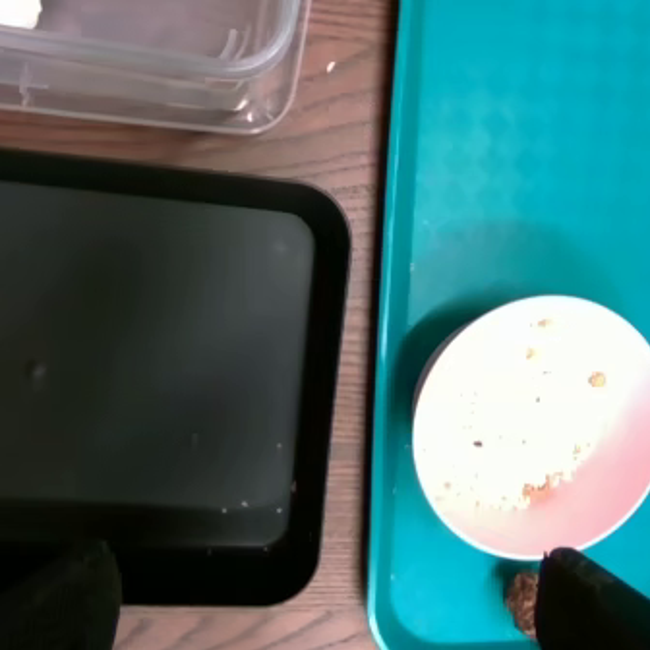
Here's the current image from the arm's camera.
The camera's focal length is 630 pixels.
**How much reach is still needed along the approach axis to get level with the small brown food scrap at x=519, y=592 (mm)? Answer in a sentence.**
Measured along the approach axis, the fingertips are short of the small brown food scrap at x=519, y=592 by 164 mm.

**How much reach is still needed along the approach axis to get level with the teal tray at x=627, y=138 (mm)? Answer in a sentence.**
Measured along the approach axis, the fingertips are short of the teal tray at x=627, y=138 by 258 mm.

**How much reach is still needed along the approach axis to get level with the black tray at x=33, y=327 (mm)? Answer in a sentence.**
Measured along the approach axis, the fingertips are short of the black tray at x=33, y=327 by 188 mm.

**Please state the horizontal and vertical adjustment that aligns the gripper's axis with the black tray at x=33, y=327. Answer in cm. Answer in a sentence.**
In the gripper's own frame, pointing the fingers straight at the black tray at x=33, y=327 calls for a shift of 13.4 cm left and 4.3 cm down.

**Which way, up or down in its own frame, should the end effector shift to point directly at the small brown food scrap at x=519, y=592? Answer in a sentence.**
To aim directly at the small brown food scrap at x=519, y=592, the end effector must shift, in its own frame, down.

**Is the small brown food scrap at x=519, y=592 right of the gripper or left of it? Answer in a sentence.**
With the gripper as reference, the small brown food scrap at x=519, y=592 sits to the right.

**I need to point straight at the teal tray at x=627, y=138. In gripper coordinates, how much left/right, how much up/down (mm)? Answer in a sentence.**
Aligning the claw with the teal tray at x=627, y=138 in the gripper's own frame takes 149 mm right and 30 mm up.

